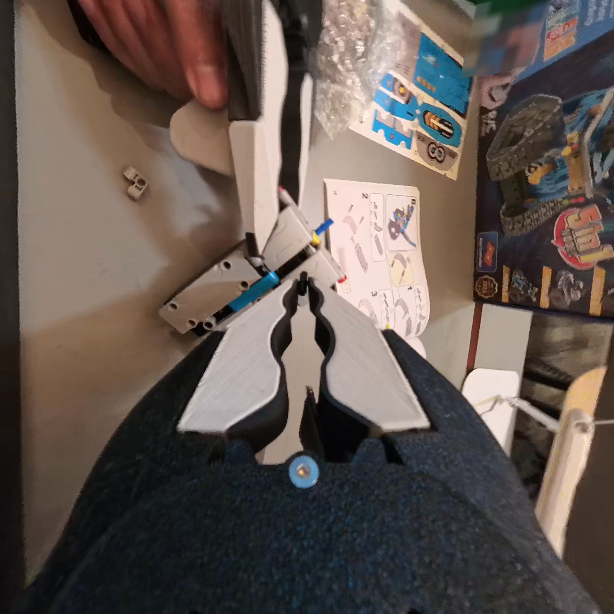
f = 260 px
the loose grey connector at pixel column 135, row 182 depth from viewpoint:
173 millimeters
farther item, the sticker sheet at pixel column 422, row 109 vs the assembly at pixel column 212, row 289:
The sticker sheet
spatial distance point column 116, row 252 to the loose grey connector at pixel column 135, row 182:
49 millimeters
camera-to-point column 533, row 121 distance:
279 millimeters
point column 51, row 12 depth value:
149 millimeters
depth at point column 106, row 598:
38 millimeters
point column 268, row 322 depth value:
98 millimeters
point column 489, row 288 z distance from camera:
355 millimeters
